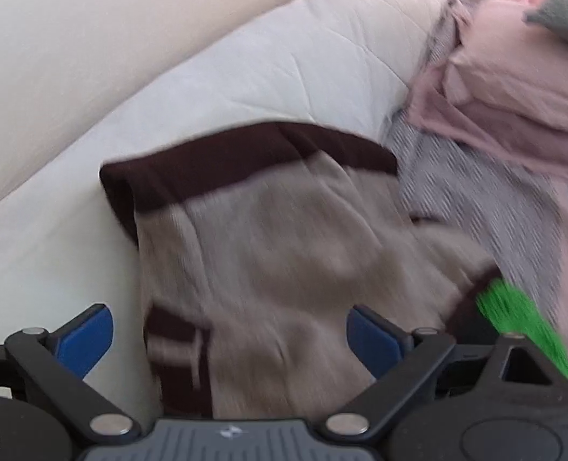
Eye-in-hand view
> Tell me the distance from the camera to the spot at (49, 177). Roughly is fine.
about 12 in
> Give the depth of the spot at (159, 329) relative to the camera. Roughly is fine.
about 10 in
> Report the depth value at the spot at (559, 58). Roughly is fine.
about 21 in
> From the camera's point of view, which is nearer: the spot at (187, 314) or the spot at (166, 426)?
the spot at (166, 426)
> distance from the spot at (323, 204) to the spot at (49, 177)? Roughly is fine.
about 10 in
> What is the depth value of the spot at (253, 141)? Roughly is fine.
about 14 in
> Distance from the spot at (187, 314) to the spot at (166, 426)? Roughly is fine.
about 9 in
